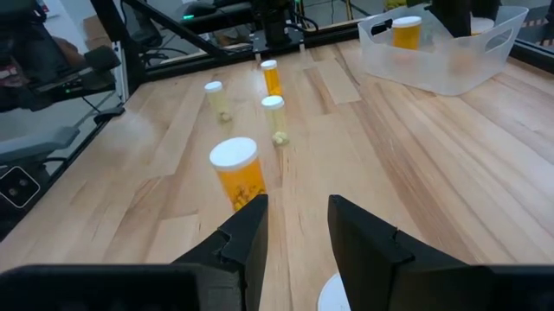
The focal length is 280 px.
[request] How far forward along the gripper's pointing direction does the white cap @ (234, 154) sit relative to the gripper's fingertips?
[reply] 144 mm.
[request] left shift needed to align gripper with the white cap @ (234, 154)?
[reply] Yes.
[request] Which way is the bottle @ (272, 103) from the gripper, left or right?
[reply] Left.
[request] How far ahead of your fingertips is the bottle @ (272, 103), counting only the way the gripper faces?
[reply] 242 mm.
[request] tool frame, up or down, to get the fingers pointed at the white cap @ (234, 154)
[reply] Down.
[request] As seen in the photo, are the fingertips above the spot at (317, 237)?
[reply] Yes.
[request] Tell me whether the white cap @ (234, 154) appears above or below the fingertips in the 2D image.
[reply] Above.
